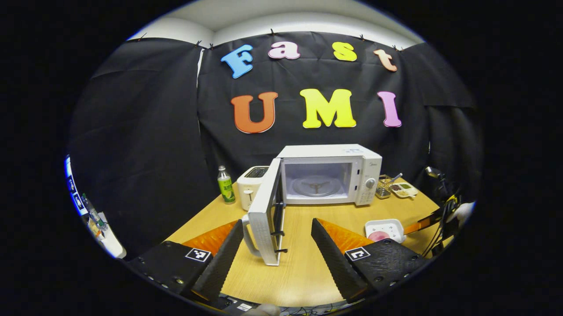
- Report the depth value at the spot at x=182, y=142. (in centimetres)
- Somewhere near 68.1 cm.
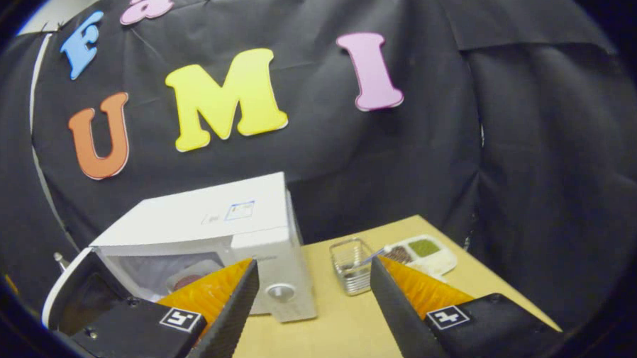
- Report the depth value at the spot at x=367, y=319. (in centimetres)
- Somewhere near 34.4 cm.
